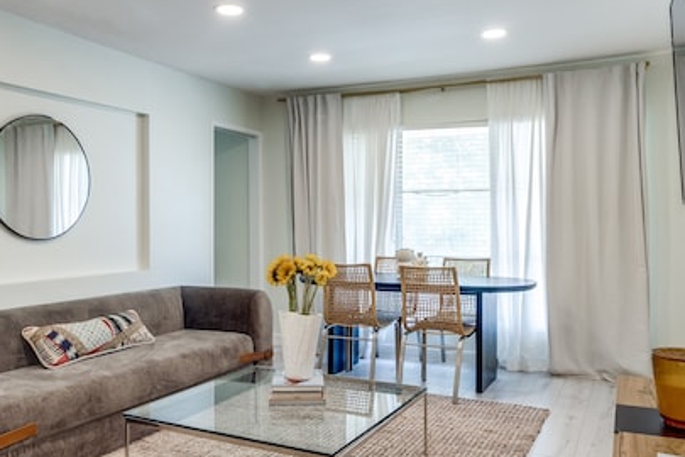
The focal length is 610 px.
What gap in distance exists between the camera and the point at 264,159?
600 cm

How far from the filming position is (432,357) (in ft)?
17.2

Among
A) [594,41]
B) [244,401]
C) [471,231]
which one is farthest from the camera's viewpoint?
[471,231]

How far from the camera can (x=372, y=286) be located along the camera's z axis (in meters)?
4.37

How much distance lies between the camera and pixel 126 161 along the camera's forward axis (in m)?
4.35

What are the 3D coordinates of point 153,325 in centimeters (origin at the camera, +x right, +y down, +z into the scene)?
(-130, 66, 410)

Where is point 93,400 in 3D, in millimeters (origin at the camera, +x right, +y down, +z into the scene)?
(-1214, 837, 2905)

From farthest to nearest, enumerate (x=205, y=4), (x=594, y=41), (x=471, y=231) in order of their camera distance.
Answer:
(x=471, y=231), (x=594, y=41), (x=205, y=4)

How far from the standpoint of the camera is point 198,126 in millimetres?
5046

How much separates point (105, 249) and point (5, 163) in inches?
36.7

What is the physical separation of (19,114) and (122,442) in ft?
6.58

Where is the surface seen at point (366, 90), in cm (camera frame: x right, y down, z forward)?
(21, -126, 559)

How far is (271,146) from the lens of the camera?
19.7 ft

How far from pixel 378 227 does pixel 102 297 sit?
2521mm

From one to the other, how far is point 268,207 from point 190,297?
1.74 metres

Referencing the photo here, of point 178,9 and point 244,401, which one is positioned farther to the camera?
point 178,9

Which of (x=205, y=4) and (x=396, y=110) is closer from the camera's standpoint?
(x=205, y=4)

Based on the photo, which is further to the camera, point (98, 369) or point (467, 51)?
point (467, 51)

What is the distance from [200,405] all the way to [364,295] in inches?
74.2

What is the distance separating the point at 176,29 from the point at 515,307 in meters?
3.29

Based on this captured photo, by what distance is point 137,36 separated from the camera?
3872mm

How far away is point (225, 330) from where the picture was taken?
4286 millimetres

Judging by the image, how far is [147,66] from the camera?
4471 millimetres
